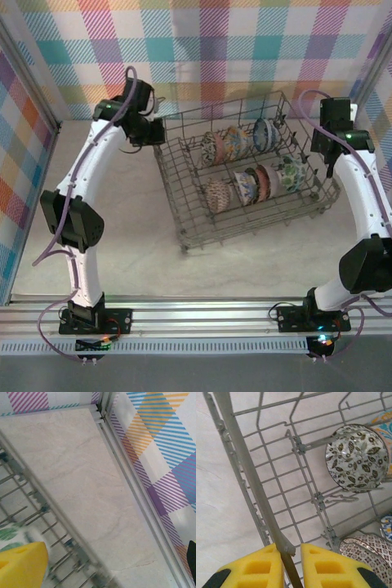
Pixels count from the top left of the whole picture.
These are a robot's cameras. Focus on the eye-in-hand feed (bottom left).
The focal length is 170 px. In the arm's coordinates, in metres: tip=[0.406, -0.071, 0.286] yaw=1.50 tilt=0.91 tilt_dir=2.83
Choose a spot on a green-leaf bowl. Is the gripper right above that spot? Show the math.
Green-leaf bowl: pixel (3, 534)
Spot straight below the gripper: (78, 558)
Gap right in the image ≈ -0.104 m
Gap up in the image ≈ 0.026 m
Image right, in the arm's axes = (cos(yaw), sin(yaw)) = (cos(1.50), sin(1.50)) = (0.071, 0.997)
Image up, in the arm's axes = (-sin(yaw), cos(yaw)) = (-0.997, 0.071)
Move = gap right × image right + gap up × image up = -0.104 × (0.071, 0.997) + 0.026 × (-0.997, 0.071) = (-0.033, -0.102) m
New position = tip + move = (0.406, -0.071) + (-0.033, -0.102) = (0.373, -0.173) m
Length of the move = √((-0.033)² + (-0.102)²) = 0.107 m
Lined up (within 0.02 m)? 0.107 ≥ 0.02, so no
